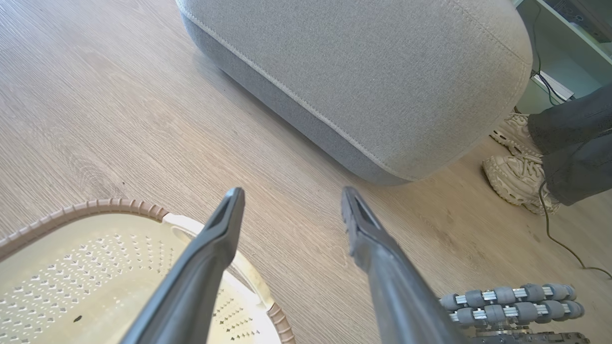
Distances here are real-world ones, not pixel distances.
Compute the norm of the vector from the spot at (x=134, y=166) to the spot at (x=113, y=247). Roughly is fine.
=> About 0.18 metres.
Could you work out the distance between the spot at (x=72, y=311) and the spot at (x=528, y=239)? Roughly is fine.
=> About 1.01 metres.
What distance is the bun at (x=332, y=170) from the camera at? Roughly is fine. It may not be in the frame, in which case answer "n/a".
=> n/a
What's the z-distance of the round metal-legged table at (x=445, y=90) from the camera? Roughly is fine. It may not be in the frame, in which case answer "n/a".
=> n/a
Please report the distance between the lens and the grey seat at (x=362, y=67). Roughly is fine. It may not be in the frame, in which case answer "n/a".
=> About 0.33 metres.
